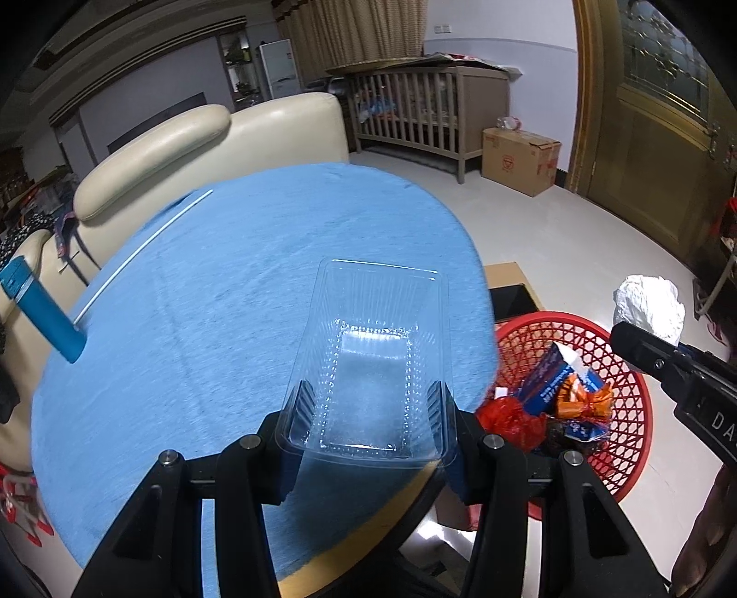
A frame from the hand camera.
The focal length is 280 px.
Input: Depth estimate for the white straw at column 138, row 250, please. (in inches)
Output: 19.1
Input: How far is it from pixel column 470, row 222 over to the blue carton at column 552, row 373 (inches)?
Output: 51.8
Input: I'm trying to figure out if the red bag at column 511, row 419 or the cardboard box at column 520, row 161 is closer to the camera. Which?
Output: red bag
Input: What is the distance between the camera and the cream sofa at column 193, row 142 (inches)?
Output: 20.9
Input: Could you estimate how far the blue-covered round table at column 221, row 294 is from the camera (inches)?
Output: 12.7
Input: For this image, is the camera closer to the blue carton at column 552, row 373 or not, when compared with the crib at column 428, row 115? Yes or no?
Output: Yes
